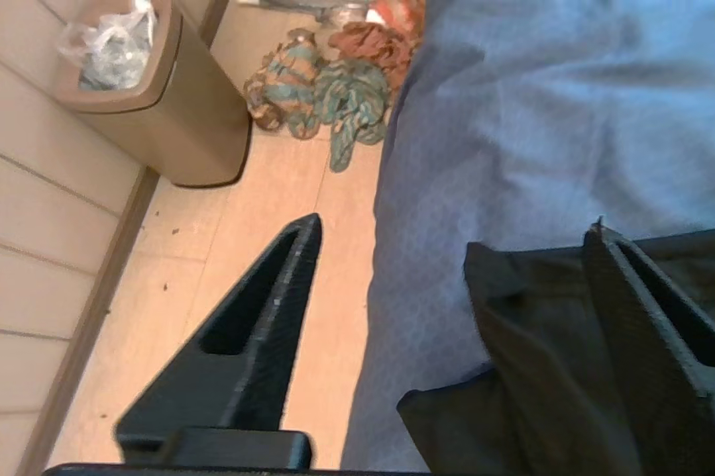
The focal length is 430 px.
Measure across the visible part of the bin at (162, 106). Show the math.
Real span ≈ 24.6 cm
Endpoints: (111, 141), (220, 68)
Span in the image = √((220 - 111)² + (141 - 68)²) = 131 px
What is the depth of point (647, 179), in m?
0.215
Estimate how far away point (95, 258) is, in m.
0.857
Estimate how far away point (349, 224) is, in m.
0.878
